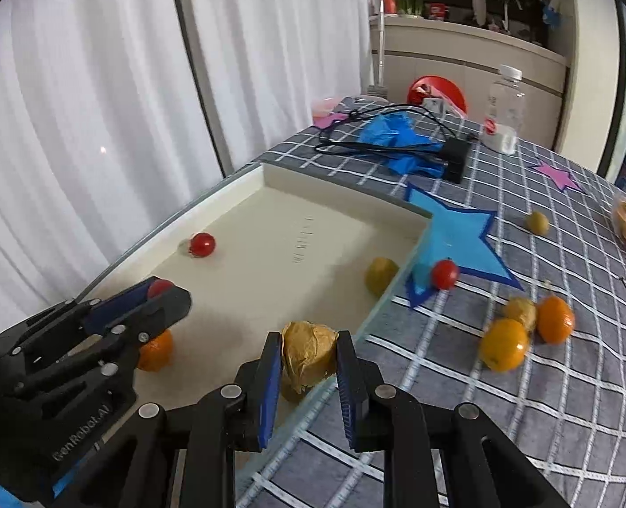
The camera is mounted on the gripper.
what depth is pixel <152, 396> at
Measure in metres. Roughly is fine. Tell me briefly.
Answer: Maybe 0.15 m.
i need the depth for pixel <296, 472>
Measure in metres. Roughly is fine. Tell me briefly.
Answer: Around 0.12 m.
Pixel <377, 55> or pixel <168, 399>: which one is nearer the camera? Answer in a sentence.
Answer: Pixel <168, 399> is in front.
